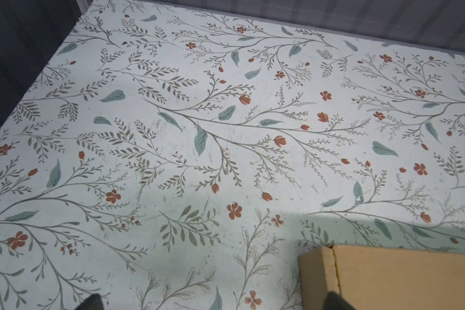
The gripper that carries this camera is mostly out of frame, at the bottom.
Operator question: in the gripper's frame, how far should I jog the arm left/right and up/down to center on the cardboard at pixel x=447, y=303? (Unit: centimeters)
Right by 16.9 centimeters; down by 5.7 centimeters
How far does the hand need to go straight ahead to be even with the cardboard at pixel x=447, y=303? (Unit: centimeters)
4.0 centimeters
